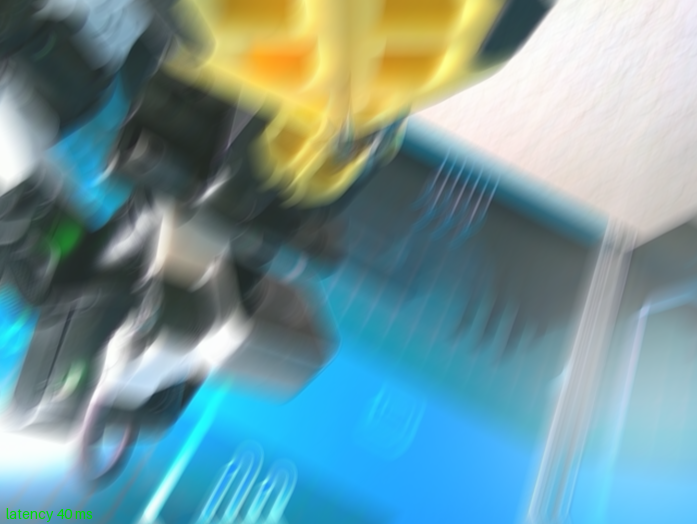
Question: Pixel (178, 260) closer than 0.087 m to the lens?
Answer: No.

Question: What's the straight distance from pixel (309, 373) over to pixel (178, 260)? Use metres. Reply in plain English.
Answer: distance from pixel (309, 373) to pixel (178, 260) is roughly 0.064 m

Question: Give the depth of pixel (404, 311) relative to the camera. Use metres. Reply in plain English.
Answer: The camera sees pixel (404, 311) at a depth of 0.707 m.

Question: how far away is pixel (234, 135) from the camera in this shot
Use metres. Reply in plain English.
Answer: From where the picture was taken, pixel (234, 135) is about 0.141 m away.

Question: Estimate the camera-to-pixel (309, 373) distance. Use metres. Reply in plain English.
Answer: Relative to the camera, pixel (309, 373) sits at a depth of 0.143 m.

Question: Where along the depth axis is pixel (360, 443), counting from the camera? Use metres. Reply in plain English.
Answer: In this image, the depth of pixel (360, 443) is roughly 0.619 m.

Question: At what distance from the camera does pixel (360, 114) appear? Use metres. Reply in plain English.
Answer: The camera sees pixel (360, 114) at a depth of 0.081 m.

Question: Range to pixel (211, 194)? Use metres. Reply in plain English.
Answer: From the viewpoint of this photo, pixel (211, 194) is 0.156 m away.

